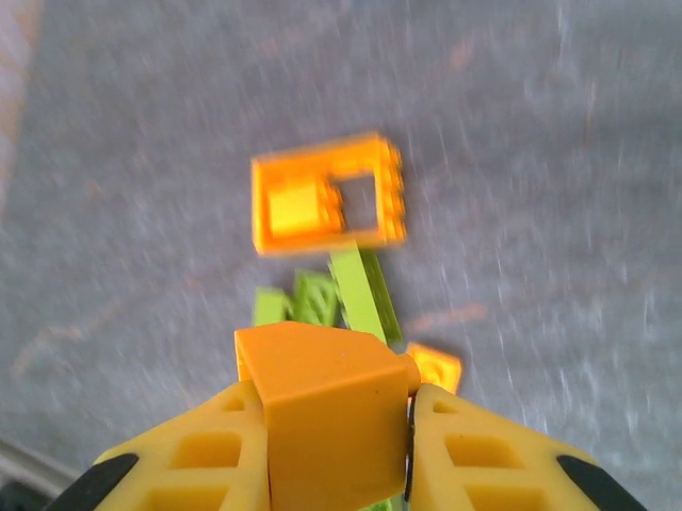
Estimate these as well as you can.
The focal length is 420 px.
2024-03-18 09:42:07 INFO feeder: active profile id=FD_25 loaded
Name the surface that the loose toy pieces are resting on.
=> a scuffed grey surface
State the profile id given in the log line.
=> FD_25
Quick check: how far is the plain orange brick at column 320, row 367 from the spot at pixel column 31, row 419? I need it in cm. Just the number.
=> 48.9
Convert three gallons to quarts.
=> 12 quarts
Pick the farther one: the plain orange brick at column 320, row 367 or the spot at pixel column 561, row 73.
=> spot at pixel column 561, row 73
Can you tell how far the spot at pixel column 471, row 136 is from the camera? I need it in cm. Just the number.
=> 26.5
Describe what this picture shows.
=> A yellow gripper holds an orange block above a scuffed grey surface where green and orange toy building pieces are lying.
